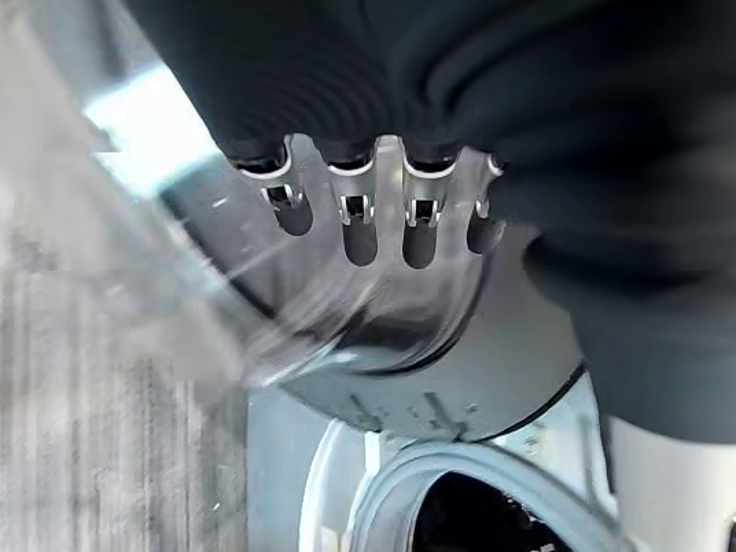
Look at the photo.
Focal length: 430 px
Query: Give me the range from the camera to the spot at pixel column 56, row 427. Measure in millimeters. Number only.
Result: 520
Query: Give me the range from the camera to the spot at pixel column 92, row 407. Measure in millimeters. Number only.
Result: 543
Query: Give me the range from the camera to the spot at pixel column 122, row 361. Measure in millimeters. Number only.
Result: 570
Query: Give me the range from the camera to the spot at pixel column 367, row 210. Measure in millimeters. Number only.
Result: 181
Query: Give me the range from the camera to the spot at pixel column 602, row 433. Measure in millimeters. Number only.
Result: 87
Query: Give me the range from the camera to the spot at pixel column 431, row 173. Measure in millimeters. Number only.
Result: 146
